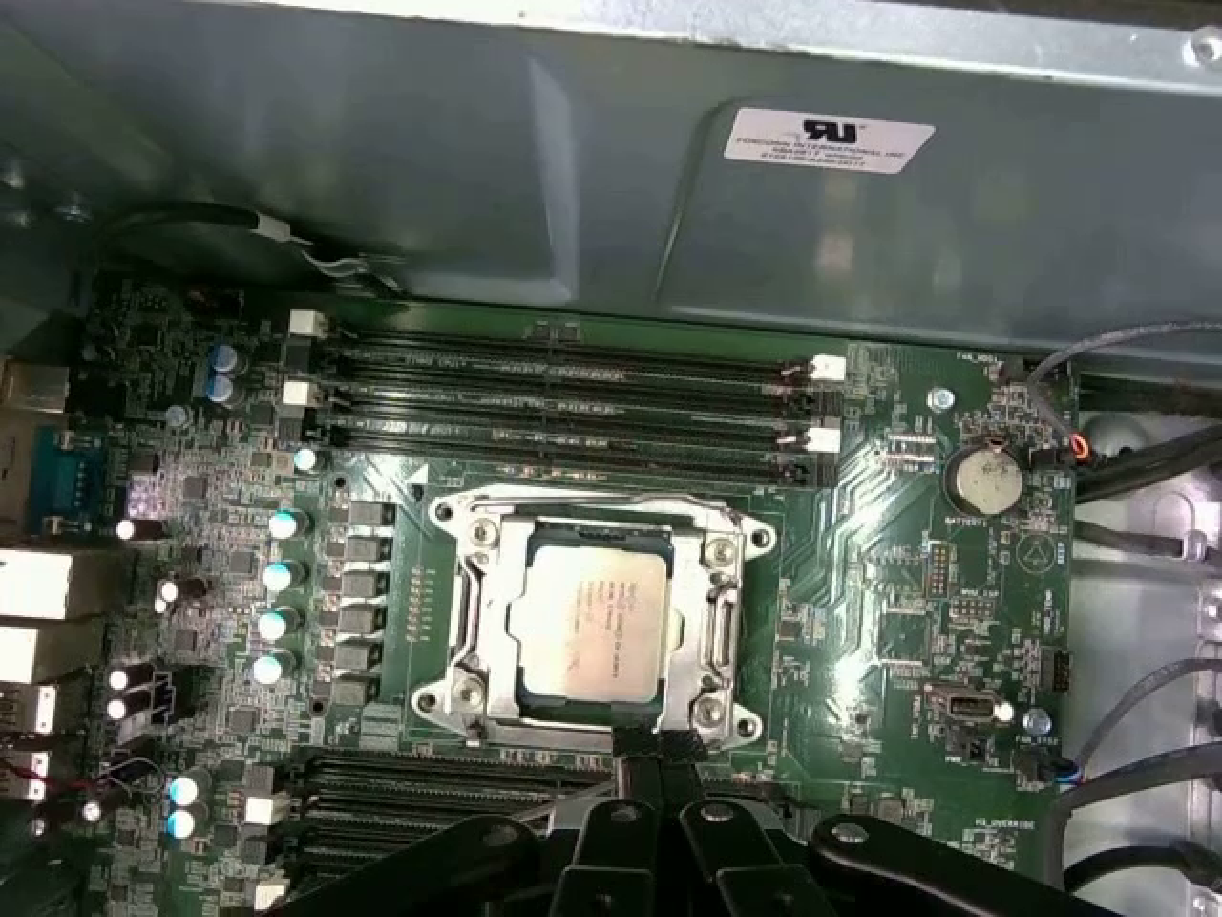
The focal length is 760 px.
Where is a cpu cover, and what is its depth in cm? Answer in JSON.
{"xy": [711, 616], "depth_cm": 21.8}
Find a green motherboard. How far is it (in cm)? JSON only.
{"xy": [898, 574], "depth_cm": 22.7}
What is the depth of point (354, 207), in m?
0.173
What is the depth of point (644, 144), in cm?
12.6
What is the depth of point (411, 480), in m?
0.225
